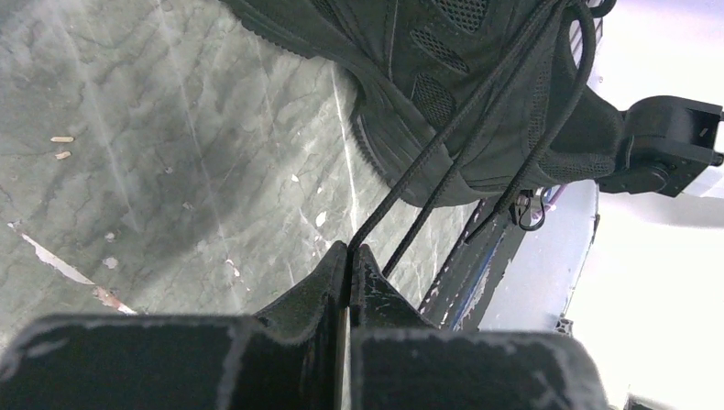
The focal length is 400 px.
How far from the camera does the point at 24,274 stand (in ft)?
0.38

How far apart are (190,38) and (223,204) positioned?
62 millimetres

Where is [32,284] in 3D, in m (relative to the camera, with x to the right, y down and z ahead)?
(-0.097, 0.024, 0.118)

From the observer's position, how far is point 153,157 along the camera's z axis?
5.38 inches

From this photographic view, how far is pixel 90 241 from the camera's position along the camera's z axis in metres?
0.13

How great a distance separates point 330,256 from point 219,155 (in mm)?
66

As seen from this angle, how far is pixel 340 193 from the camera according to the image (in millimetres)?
213

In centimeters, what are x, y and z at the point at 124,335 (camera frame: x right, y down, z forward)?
(-2.0, 1.1, 3.4)

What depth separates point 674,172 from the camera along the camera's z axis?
0.34m

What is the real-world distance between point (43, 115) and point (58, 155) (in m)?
0.01

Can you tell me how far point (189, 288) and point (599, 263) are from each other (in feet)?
3.54

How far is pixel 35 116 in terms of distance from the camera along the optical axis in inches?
4.36

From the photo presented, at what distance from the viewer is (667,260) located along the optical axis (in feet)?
2.91

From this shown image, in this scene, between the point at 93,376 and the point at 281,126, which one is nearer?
the point at 93,376

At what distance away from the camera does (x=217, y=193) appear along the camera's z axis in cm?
15.8

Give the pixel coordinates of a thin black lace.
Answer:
(433, 146)

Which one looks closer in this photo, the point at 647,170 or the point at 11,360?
the point at 11,360

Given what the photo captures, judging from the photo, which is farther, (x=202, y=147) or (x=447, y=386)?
(x=202, y=147)
